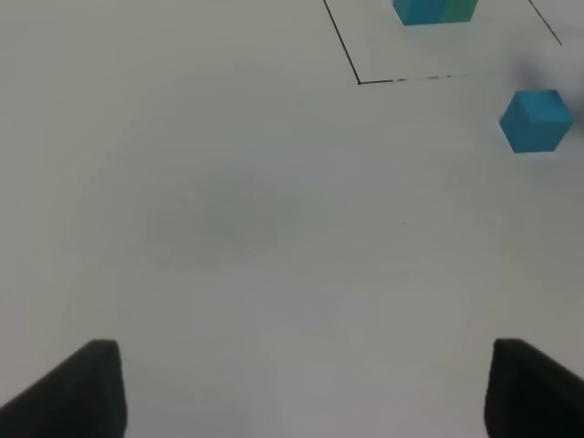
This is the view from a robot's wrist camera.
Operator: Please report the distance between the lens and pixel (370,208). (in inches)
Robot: 17.7 in
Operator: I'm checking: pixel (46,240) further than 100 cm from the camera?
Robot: no
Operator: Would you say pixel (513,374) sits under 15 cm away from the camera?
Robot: yes
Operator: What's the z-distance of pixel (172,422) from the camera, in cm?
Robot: 32.9 cm
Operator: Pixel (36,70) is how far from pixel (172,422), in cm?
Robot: 35.7 cm
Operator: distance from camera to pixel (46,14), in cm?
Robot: 56.6 cm
